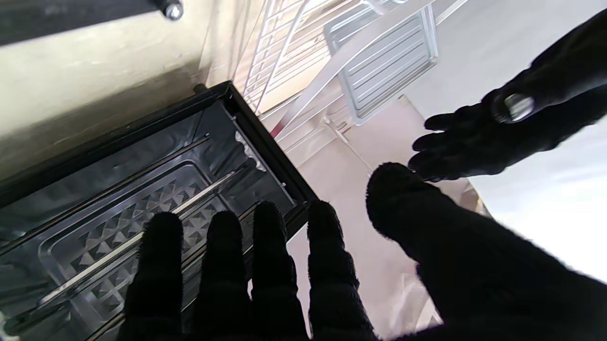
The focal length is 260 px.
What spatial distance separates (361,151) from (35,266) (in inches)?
27.70

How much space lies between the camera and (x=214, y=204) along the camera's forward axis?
1.298ft

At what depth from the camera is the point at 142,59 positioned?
197 millimetres

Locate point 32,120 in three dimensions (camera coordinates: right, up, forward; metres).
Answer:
(-0.180, 0.034, 0.176)

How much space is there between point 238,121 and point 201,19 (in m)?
0.103

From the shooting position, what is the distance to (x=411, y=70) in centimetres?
43.6

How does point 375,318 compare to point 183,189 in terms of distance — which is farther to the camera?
point 375,318

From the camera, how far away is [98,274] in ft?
1.014

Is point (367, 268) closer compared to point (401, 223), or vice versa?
point (401, 223)

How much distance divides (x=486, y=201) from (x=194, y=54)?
109.7cm

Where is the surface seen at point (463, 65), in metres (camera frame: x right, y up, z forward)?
(0.570, 0.350, 0.861)

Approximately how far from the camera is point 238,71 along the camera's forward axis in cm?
32.3

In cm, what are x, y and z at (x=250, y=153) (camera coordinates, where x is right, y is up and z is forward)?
(-4.9, 1.9, 29.1)

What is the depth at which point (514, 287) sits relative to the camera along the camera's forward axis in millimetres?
49

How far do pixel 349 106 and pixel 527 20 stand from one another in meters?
0.766

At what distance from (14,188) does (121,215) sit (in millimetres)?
171

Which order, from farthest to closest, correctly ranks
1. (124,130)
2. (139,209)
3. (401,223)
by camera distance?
(139,209) > (124,130) > (401,223)

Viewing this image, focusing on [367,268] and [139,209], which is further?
[367,268]

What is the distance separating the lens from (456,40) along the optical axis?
849mm

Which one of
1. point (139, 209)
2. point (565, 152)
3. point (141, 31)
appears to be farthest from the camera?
point (565, 152)

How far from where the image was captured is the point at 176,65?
231 millimetres

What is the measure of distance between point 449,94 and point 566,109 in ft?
2.744

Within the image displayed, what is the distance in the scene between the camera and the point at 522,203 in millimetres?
885
